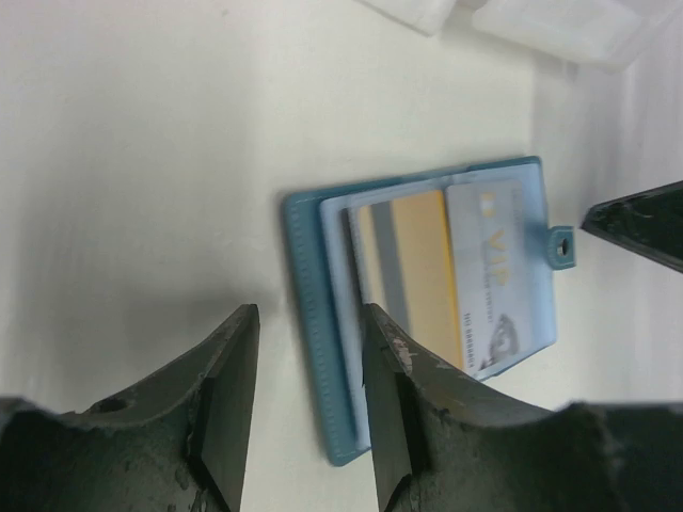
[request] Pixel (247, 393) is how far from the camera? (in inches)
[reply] Looks like 4.7 in.
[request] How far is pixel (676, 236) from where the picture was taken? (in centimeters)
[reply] Around 21.4 cm.
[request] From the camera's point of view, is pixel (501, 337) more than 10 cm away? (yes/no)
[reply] yes
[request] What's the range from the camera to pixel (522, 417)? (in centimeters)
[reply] Approximately 6.4 cm.
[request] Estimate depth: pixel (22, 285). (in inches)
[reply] Its depth is about 4.6 in.
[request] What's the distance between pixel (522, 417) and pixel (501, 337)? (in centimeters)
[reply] ~17.0 cm
